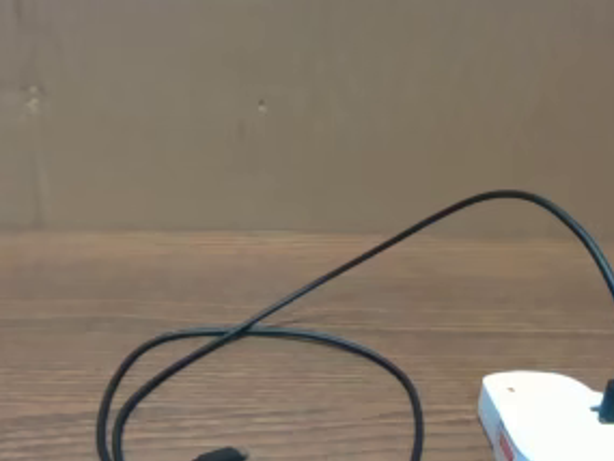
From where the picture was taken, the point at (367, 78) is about 0.60 meters away.
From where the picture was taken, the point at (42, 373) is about 0.42 meters away.
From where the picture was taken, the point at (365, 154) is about 0.62 meters away.
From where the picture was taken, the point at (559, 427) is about 0.31 meters away.
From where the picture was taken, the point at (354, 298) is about 0.53 meters away.
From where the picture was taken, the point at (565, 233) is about 0.65 meters away.
